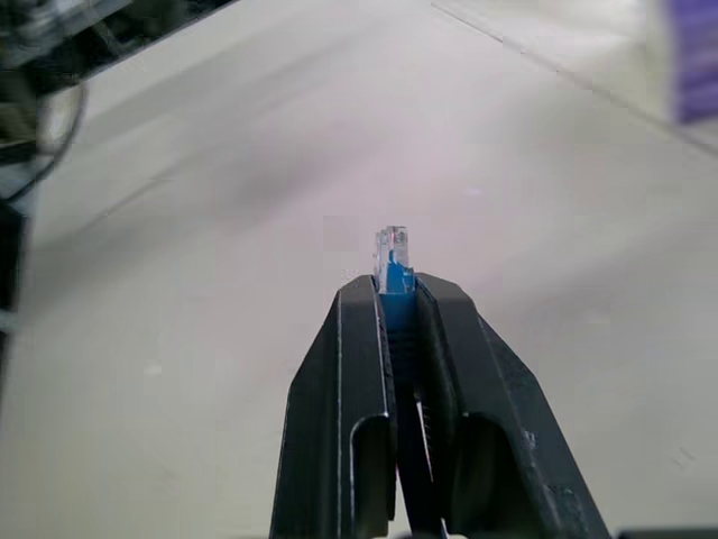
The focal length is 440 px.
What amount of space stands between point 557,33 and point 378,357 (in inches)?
13.24

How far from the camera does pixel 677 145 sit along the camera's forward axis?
0.22m

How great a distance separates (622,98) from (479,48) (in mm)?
117

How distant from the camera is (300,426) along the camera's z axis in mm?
62

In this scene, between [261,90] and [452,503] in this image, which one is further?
[261,90]

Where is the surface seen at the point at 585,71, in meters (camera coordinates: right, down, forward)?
(0.147, -0.126, 0.278)

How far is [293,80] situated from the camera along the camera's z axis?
38.3cm

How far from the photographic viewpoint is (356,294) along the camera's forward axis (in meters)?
0.08

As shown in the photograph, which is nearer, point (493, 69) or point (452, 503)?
point (452, 503)

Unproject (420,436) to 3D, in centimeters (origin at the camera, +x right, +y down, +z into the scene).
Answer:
(1.1, 2.7, 7.0)

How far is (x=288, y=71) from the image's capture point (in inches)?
15.51

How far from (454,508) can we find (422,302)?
3.4 cm

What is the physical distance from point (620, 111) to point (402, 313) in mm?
235

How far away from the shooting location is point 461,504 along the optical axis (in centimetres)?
6.3

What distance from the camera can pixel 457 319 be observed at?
0.07 meters

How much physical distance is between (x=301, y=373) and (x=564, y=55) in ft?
1.03

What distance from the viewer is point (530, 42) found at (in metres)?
0.31

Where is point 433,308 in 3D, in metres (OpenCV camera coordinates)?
(0.014, 0.007, 0.076)

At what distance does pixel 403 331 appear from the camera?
0.08 metres

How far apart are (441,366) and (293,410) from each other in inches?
0.89
